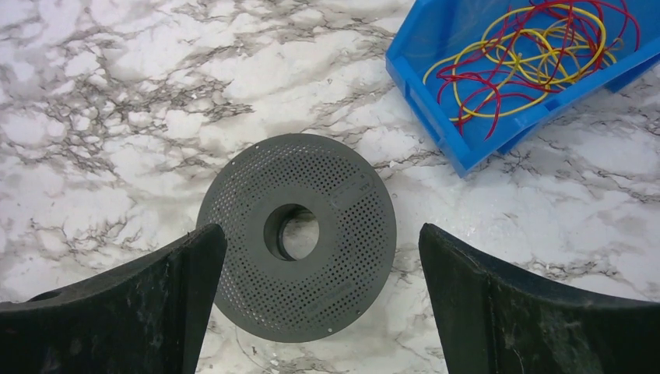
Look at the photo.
Going 32 cm along the direction the fingers point: short of the blue bin near (421, 91) still?
A: Yes
B: No
-> B: No
Give the horizontal offset in the image from the fingertips to the black perforated spool near (350, 234).
A: left 2 cm
B: right 2 cm
-> B: right 2 cm
How much more must the gripper move forward for its fingers to be level with the black perforated spool near (350, 234)?
A: 9 cm
B: 4 cm
-> A: 9 cm
If I wanted my jaws lined up with the blue bin near (421, 91), how far would I slide sideways?
A: right 10 cm
B: left 10 cm
-> A: right 10 cm
